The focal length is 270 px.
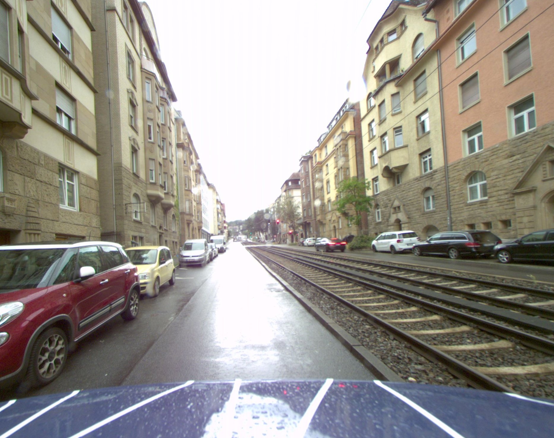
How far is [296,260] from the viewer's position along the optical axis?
796 inches

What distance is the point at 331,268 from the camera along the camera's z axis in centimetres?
1414

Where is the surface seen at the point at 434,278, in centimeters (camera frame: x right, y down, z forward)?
(540, 215, 1031)

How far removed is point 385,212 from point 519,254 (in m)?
19.4

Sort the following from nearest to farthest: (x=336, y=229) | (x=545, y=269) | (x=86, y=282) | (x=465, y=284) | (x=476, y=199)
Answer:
(x=86, y=282) < (x=465, y=284) < (x=545, y=269) < (x=476, y=199) < (x=336, y=229)

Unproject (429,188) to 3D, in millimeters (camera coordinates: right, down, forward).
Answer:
(12600, -2421, 25507)

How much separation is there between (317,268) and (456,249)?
7.59 meters

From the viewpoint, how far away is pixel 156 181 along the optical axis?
20495mm

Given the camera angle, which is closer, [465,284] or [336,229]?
[465,284]

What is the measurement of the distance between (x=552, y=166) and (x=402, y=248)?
26.7 ft

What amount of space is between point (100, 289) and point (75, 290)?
0.71m

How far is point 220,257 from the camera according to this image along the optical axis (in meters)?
25.7

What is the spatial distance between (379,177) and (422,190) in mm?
8066

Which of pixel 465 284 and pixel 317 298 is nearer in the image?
pixel 317 298

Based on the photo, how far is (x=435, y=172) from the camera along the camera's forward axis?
24.4 m

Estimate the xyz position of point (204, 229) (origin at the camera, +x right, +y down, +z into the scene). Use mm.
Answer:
(-15111, 2065, 53440)

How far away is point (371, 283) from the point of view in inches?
375

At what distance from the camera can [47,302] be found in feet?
9.22

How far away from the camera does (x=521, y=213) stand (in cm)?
1746

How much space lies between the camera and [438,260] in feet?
55.1

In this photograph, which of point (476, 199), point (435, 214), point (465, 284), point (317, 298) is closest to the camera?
point (317, 298)

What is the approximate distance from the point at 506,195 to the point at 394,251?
6785 mm

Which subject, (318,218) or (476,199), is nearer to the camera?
(476,199)
